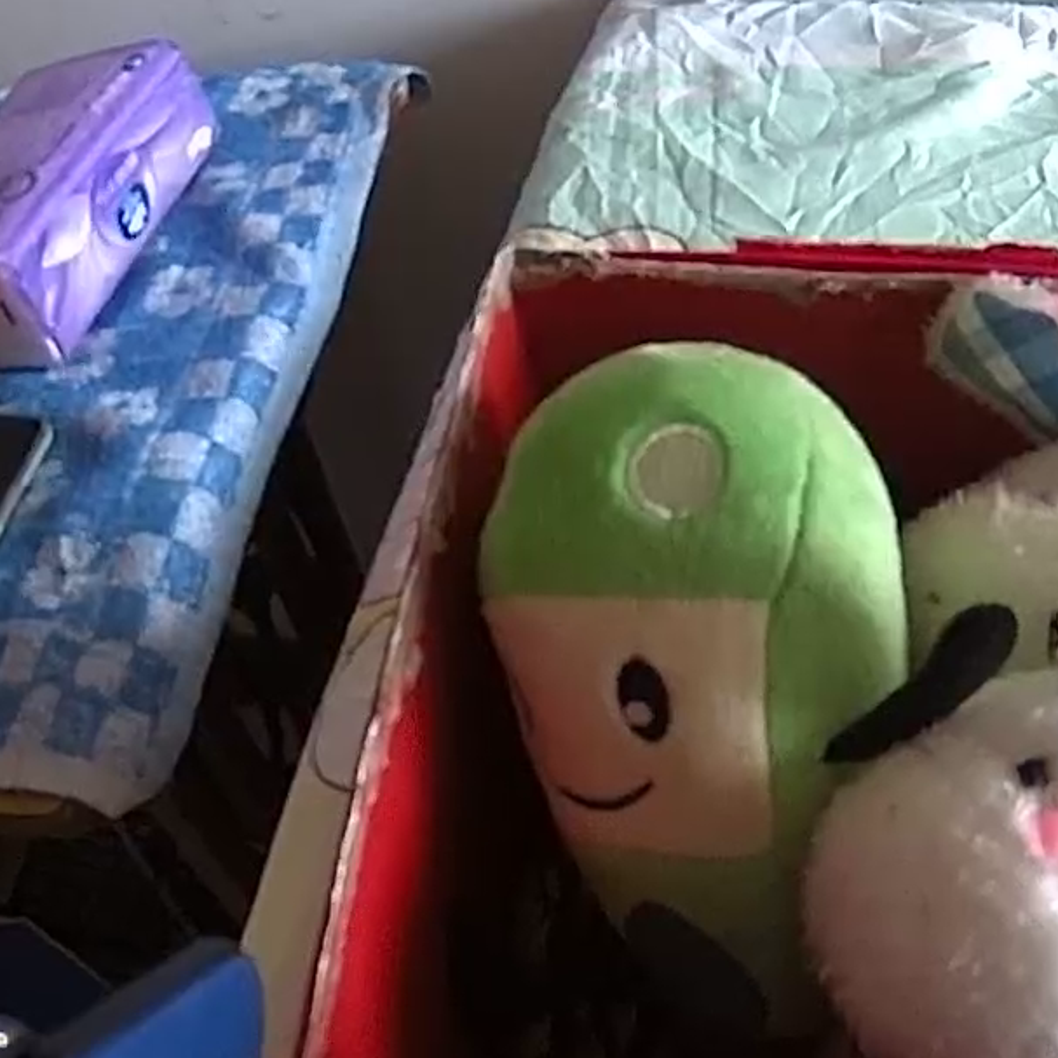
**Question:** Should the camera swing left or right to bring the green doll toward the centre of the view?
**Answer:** Right

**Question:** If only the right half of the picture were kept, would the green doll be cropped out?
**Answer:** No

